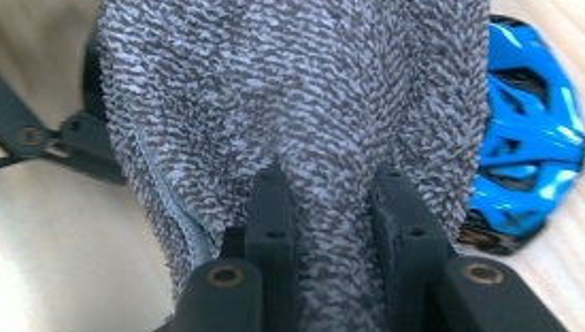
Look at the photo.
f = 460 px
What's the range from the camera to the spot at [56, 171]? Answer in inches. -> Roughly 6.5 in.
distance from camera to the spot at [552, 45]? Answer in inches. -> Roughly 6.4 in.
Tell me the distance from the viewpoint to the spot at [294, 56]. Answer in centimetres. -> Roughly 9.4 cm.
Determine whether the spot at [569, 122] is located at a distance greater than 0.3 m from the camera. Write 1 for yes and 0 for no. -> 0
